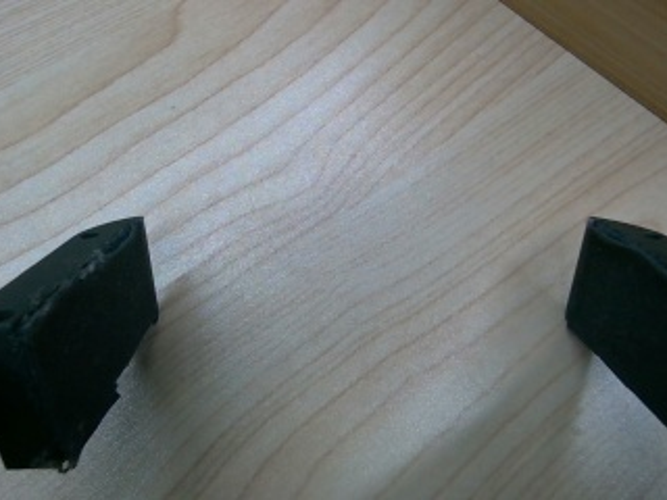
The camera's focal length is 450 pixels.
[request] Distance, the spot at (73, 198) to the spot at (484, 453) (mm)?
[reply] 105
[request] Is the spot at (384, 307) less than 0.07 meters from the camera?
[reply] No.
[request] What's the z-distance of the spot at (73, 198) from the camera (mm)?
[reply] 105
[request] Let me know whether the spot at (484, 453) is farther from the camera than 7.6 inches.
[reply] No.
